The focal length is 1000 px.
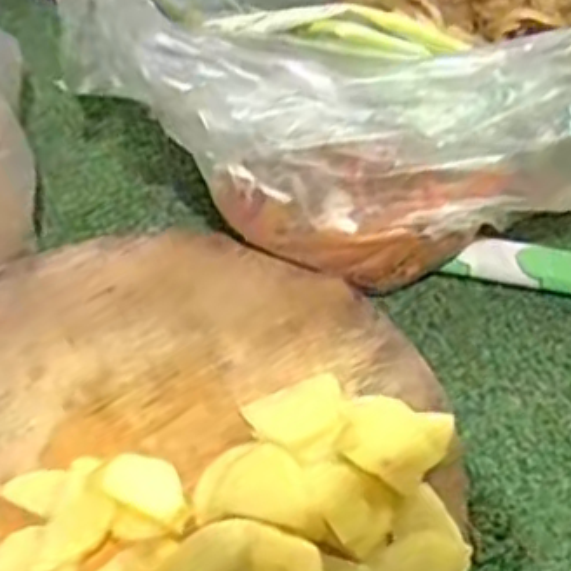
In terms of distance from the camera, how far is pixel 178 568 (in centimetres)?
31.8

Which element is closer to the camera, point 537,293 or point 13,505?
point 13,505

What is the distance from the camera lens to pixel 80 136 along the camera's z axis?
483mm

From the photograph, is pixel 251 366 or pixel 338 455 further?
pixel 251 366

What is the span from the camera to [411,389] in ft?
1.171

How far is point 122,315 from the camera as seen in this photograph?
0.393 meters

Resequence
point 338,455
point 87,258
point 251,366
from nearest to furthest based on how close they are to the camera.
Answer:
point 338,455 → point 251,366 → point 87,258

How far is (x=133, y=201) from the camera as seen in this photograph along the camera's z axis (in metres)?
0.454

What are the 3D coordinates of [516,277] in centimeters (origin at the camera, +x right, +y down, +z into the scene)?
(9.3, -0.3, 39.8)

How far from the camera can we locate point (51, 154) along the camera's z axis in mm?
476

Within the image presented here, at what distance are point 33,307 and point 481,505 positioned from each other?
0.189 meters

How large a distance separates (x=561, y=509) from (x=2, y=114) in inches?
10.81

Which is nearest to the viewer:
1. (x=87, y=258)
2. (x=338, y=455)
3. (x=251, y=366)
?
(x=338, y=455)

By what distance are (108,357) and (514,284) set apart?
163 mm

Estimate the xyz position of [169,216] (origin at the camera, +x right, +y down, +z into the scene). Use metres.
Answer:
(-0.050, -0.030, 0.443)

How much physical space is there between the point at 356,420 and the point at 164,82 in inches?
5.56

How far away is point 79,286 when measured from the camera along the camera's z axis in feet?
1.328

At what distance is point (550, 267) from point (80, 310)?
18.8cm

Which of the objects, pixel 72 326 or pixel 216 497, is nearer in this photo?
pixel 216 497

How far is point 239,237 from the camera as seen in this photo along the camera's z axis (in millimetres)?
405

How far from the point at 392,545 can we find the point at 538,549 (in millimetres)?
56

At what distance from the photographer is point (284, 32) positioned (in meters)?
0.396

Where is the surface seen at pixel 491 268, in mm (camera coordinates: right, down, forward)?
(84, -7, 402)
